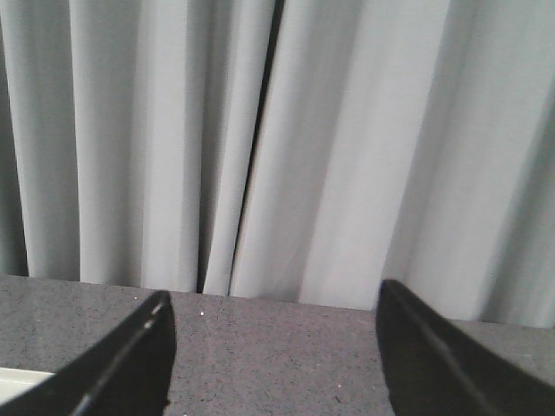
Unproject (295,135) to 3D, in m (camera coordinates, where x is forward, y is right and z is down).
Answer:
(0.627, 0.026, -0.104)

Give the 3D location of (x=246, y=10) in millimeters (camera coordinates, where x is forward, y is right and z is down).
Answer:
(555, -40, -251)

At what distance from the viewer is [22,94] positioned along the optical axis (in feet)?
1.98

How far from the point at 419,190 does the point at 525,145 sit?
153 mm

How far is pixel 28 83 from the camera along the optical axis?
601mm

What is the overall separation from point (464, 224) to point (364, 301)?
19.8 cm

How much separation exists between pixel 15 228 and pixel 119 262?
0.571 feet

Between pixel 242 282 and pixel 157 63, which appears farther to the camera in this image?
pixel 242 282

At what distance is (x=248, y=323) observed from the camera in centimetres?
65.7

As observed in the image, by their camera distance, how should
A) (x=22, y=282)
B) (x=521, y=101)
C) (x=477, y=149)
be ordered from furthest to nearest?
(x=22, y=282) → (x=477, y=149) → (x=521, y=101)

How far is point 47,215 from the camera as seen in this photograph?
27.26 inches

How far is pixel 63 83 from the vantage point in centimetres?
61.9

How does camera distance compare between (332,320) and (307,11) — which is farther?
(332,320)

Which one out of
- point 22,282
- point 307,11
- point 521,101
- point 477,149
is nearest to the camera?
point 307,11

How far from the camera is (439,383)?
0.08m

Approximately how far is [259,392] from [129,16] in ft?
1.68

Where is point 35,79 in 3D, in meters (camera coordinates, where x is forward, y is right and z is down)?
(0.605, -0.335, -0.178)

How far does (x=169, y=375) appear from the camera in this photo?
104mm

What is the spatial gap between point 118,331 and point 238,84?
534mm

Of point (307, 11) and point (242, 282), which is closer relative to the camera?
point (307, 11)

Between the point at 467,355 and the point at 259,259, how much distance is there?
622mm

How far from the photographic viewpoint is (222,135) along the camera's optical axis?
628 millimetres

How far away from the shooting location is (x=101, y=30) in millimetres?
571
